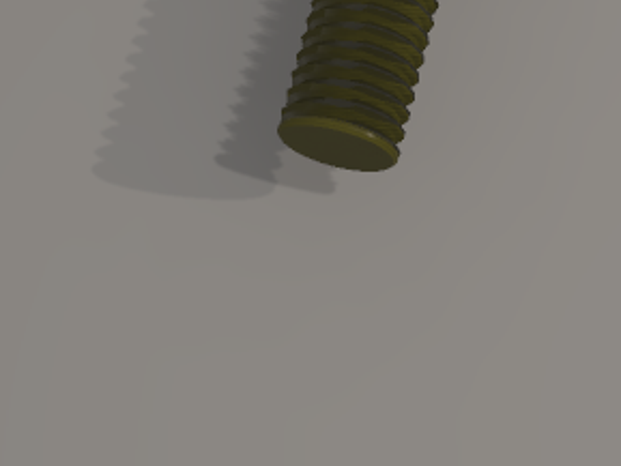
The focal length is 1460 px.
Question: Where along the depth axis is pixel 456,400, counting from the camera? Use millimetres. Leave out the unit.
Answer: 239

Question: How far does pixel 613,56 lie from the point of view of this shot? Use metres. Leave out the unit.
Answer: 0.257

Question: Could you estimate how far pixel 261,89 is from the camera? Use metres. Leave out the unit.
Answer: 0.245

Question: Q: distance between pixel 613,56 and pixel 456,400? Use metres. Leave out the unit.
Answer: 0.068

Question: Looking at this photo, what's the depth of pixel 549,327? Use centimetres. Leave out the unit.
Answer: 24.4

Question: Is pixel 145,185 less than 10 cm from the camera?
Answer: no

